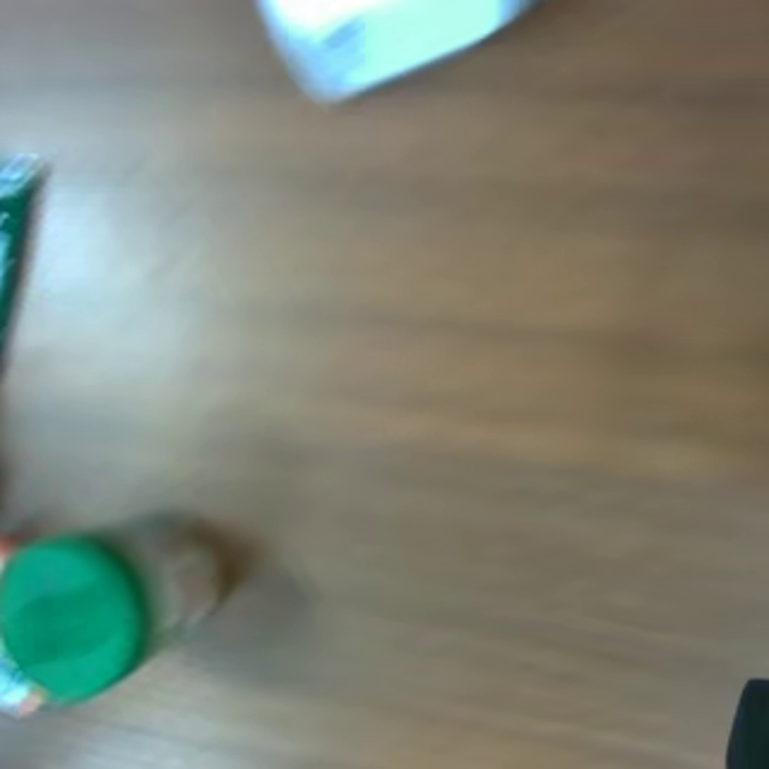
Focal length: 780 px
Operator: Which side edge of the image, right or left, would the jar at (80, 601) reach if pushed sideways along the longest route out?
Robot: right
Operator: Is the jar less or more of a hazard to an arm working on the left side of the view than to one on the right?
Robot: more
